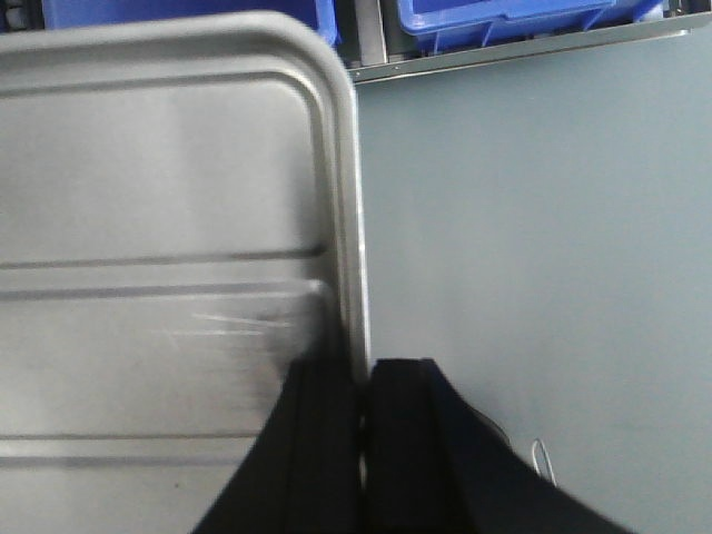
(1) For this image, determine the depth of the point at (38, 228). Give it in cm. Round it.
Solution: 12 cm, roughly.
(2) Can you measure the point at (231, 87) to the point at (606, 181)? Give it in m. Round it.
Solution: Roughly 0.96 m in a straight line.
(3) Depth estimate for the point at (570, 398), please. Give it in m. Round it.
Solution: Estimated at 0.96 m.
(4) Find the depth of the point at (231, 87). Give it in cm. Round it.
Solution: Roughly 11 cm from the viewpoint.
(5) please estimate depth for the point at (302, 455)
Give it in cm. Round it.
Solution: Maybe 8 cm.
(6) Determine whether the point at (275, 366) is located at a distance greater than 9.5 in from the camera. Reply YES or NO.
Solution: NO
